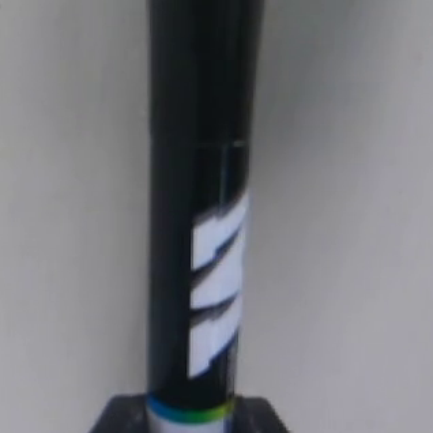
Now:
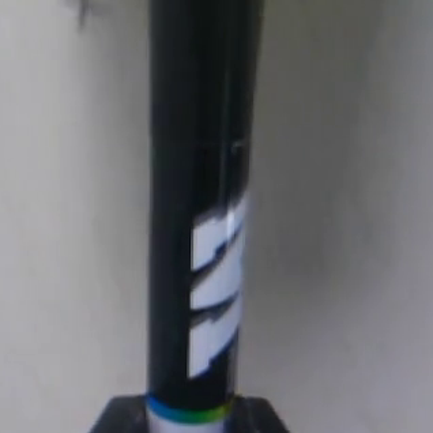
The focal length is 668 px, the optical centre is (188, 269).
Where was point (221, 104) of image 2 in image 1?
moved
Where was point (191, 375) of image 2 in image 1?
moved
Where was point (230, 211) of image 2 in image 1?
moved
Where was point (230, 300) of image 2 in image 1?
moved
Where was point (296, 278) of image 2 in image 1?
out of view
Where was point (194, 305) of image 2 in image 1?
moved
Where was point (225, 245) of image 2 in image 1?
moved
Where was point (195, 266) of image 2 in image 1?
moved
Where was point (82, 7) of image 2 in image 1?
out of view
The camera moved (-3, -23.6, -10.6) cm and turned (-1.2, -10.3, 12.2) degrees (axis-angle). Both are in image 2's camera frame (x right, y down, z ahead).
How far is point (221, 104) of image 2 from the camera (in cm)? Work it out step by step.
Same point in image 1: it moved, so can't triangulate
Depth ~ 8.5 cm
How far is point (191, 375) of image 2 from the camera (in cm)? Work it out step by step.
Same point in image 1: it moved, so can't triangulate
Depth ~ 9.8 cm
